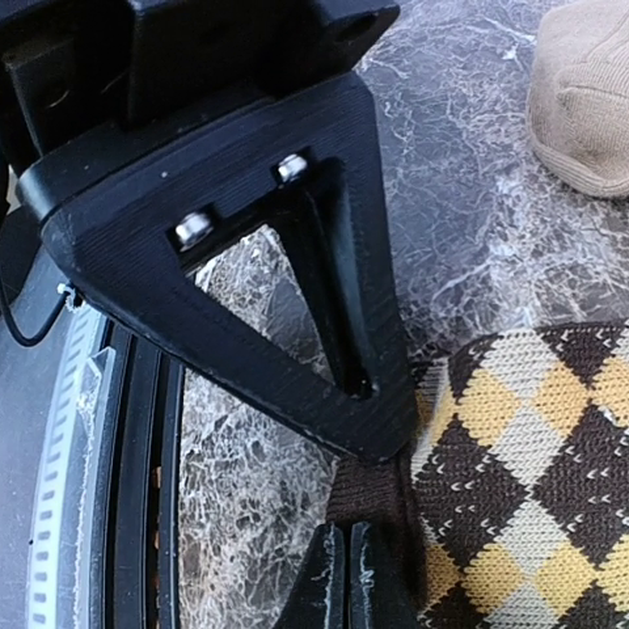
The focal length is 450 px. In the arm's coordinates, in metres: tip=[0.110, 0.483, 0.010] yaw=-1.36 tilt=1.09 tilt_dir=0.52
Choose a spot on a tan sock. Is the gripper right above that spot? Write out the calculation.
Tan sock: pixel (625, 79)
Spot straight below the gripper: (348, 543)
Offset right in the picture ≈ 0.094 m
Offset up in the picture ≈ 0.091 m
Picture right, in the arm's axes = (cos(yaw), sin(yaw)) = (cos(-1.36), sin(-1.36)) = (0.209, -0.978)
Picture up, in the arm's axes = (-sin(yaw), cos(yaw)) = (0.978, 0.209)
Move = offset right × picture right + offset up × picture up = 0.094 × (0.209, -0.978) + 0.091 × (0.978, 0.209) = (0.109, -0.073) m
New position = tip + move = (0.110, 0.483) + (0.109, -0.073) = (0.219, 0.410) m
Distance to move = √(0.109² + (-0.073)²) = 0.131 m
Lined up (within 0.02 m)? 0.131 ≥ 0.02, so no
